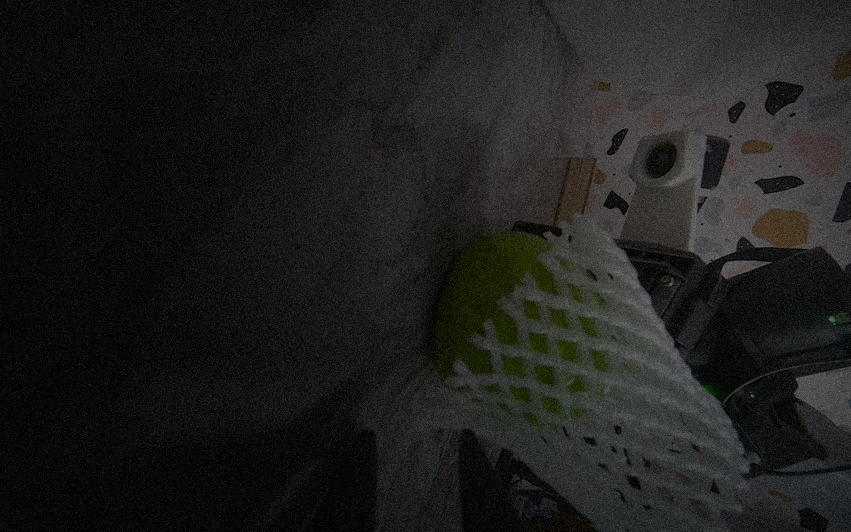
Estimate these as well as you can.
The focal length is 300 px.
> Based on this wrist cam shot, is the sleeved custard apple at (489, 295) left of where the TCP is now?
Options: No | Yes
No
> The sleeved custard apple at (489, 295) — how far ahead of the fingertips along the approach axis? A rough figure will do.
1 inch.
